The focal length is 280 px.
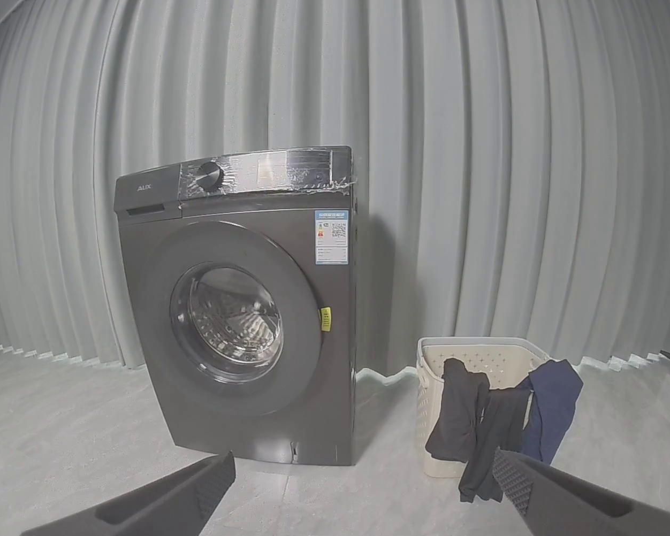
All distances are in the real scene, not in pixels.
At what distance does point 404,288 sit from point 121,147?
1.420 metres

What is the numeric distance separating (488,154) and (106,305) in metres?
1.894

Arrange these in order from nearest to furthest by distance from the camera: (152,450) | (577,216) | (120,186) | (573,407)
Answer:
1. (573,407)
2. (120,186)
3. (152,450)
4. (577,216)

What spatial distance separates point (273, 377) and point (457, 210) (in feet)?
2.899

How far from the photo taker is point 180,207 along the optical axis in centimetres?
58.7

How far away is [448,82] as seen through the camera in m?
0.975

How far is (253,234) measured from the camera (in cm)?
54.4

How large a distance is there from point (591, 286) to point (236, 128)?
5.741 ft

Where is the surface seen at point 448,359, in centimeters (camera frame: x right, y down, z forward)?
(26.6, 21.0, 59.3)

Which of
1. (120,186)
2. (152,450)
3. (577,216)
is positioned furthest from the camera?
(577,216)

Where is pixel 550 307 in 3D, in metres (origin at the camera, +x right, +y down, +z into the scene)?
(1.007, 0.153, 1.074)

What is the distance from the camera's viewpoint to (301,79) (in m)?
0.999

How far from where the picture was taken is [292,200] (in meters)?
0.563

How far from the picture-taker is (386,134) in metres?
1.042

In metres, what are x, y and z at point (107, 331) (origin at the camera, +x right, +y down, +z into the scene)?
(-1.246, 0.295, 1.255)

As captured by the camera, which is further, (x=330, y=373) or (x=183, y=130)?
(x=183, y=130)

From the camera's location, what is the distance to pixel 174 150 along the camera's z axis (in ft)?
3.666

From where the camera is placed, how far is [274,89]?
1.063 metres

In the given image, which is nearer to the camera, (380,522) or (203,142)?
(380,522)

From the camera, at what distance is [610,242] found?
971mm

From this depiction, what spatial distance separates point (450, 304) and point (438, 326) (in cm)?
11.5

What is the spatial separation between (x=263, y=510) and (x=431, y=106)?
58.69 inches

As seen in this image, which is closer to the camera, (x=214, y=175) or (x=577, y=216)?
(x=214, y=175)
